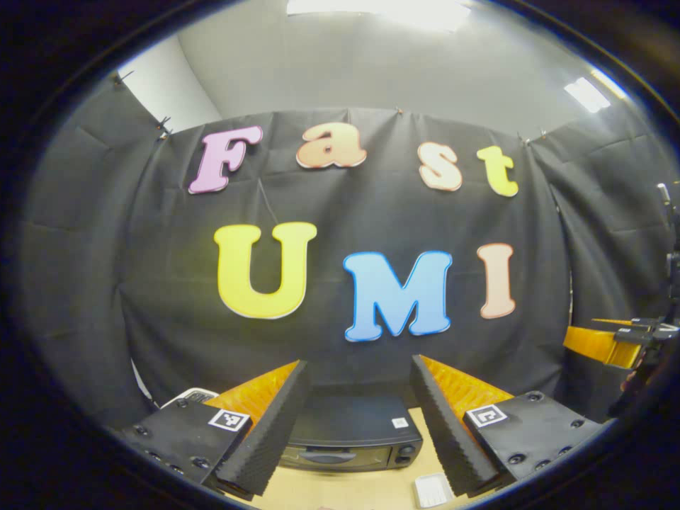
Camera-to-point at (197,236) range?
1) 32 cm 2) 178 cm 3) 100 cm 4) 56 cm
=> 4
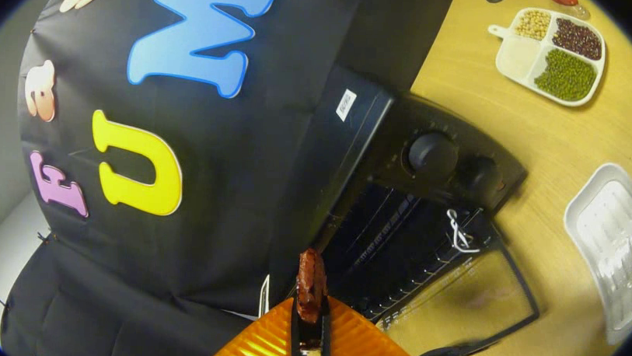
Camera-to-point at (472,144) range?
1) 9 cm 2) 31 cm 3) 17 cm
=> 3
